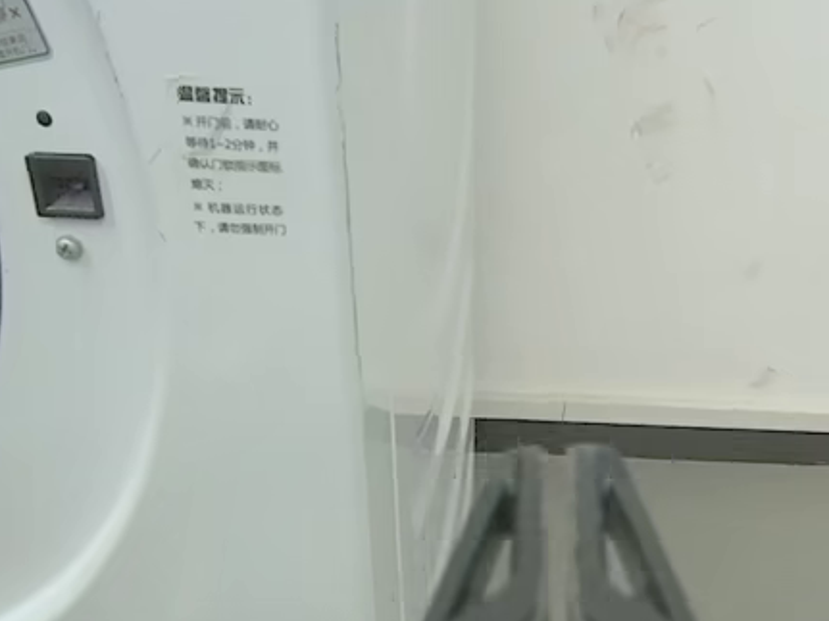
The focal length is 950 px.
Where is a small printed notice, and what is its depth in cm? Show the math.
Pixel: (235, 160)
Edges: (226, 83), (239, 240)
Span in pixels = √((239 − 226)² + (240 − 83)²) = 158 px
Actual span ≈ 4.9 cm
Depth = focal length × actual span ÷ span in pixels = 950 × 4.9 ÷ 158 = 29.5 cm
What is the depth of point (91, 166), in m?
0.322
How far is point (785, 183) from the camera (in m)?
0.926
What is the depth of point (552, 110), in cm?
90.7
